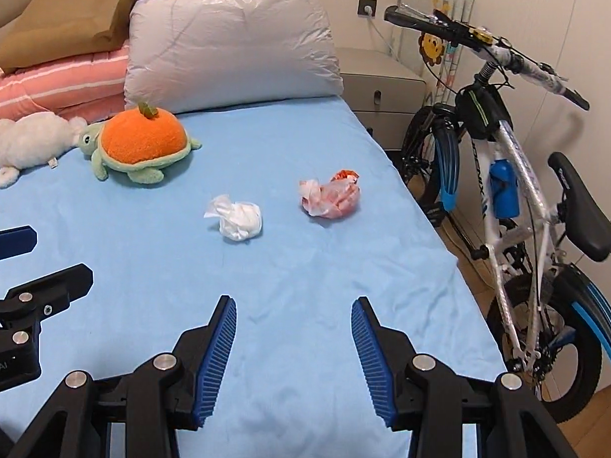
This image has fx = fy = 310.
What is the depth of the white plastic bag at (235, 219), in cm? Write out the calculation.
Real size ≈ 7.8 cm
Edges: (206, 209), (260, 228)
Size in the image = sqrt((260 - 206)^2 + (228 - 209)^2) = 57 px
Distance = focal length * real size / size in the image = 310 * 7.8 / 57 = 42.4 cm
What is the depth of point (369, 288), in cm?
36.9
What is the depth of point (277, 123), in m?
0.632
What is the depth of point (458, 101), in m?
0.670
